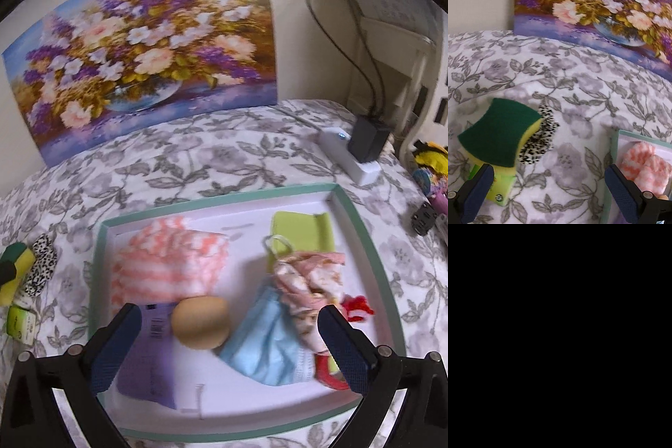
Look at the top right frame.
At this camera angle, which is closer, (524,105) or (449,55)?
(524,105)

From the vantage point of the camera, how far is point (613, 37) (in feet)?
1.15

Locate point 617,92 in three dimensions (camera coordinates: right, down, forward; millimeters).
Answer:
(131, -46, 304)

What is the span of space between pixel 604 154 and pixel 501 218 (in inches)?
7.73

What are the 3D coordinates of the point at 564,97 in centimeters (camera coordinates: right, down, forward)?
(1.0, -2.7, 27.4)

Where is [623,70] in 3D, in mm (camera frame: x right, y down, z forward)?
(182, -121, 362)

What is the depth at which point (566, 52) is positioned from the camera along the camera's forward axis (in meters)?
0.35

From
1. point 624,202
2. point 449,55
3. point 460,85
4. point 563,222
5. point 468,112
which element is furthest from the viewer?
point 449,55

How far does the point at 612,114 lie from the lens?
0.27m

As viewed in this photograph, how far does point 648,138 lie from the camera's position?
229mm

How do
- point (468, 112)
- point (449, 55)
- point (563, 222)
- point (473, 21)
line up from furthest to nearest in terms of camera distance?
point (473, 21), point (449, 55), point (468, 112), point (563, 222)

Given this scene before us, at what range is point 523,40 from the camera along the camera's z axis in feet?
1.17

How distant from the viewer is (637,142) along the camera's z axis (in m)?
0.24

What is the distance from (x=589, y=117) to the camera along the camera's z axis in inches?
10.24

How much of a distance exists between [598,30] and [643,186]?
1.269 feet

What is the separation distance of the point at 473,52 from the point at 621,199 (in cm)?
43.1

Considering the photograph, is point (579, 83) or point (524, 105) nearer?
point (524, 105)

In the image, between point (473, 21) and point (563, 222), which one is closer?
point (563, 222)

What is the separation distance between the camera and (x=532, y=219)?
0.516ft

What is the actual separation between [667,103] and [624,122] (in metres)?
0.21

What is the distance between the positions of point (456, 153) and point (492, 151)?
4.80 inches

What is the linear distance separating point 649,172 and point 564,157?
0.490 ft

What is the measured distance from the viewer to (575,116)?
0.26 m
